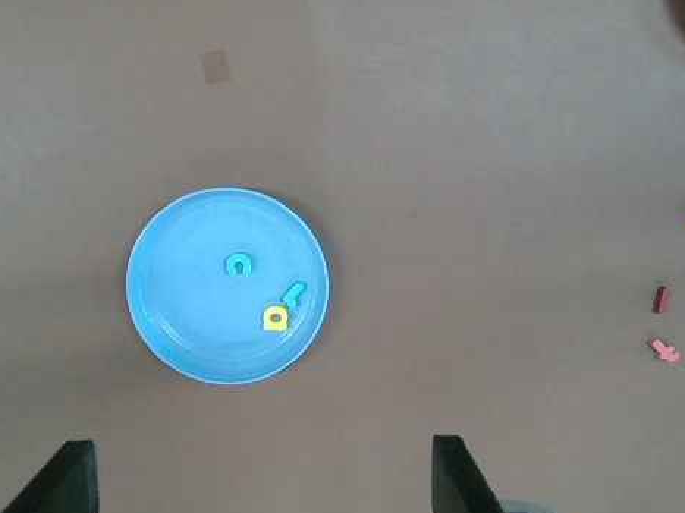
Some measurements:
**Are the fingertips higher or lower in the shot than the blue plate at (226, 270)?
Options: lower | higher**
lower

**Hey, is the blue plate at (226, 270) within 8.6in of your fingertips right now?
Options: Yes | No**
No

